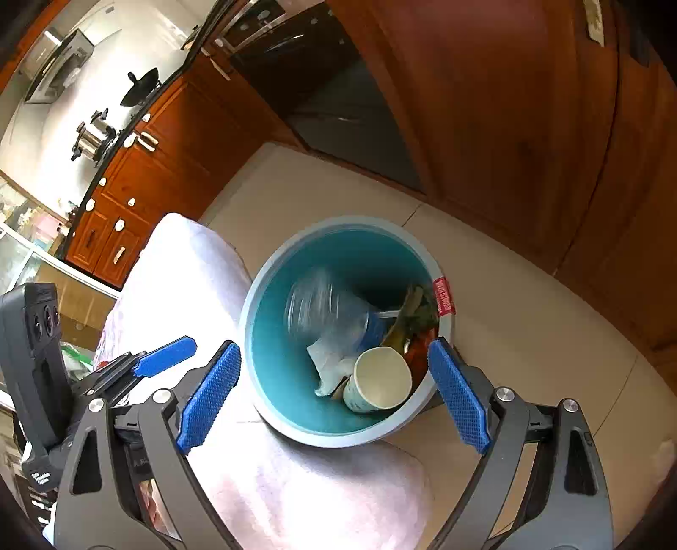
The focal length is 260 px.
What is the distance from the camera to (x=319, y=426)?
0.749 ft

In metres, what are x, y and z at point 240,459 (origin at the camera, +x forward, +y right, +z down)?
(0.170, -0.081, 0.161)

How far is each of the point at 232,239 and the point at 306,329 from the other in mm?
920

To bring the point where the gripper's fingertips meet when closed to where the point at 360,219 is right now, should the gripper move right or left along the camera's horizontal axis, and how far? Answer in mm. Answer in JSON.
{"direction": "right", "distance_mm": 26}

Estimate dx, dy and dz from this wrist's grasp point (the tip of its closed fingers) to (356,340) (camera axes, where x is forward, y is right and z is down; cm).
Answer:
(18.1, 2.6, 4.6)

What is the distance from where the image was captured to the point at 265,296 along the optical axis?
1.017 ft

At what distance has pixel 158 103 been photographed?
0.839 metres

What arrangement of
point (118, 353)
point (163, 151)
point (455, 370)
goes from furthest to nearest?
point (163, 151)
point (118, 353)
point (455, 370)

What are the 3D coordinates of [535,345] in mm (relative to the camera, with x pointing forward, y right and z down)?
(422, 436, 159)

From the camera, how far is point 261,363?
28.1cm

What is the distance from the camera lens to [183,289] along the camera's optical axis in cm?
31.8

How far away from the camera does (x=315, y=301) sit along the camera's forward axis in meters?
0.315

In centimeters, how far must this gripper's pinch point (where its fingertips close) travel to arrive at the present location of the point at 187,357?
14.2

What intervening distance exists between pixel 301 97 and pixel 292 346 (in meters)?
0.636

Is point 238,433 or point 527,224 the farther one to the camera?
point 527,224

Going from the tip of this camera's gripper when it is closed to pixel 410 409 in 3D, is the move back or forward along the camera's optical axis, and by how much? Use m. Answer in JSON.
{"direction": "forward", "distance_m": 0.043}

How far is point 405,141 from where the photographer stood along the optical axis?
47.0cm

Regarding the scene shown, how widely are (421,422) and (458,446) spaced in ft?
0.364

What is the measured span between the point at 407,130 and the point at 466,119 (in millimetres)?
152

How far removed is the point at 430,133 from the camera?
1.272 feet

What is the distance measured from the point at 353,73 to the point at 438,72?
0.188 m

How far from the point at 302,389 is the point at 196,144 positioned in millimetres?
1320

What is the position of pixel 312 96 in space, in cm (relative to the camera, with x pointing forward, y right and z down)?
(55.0, -5.6, -44.9)

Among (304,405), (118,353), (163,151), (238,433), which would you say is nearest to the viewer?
(238,433)

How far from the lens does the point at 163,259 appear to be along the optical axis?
0.383m

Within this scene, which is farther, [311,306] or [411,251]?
[311,306]

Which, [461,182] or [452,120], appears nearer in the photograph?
[452,120]
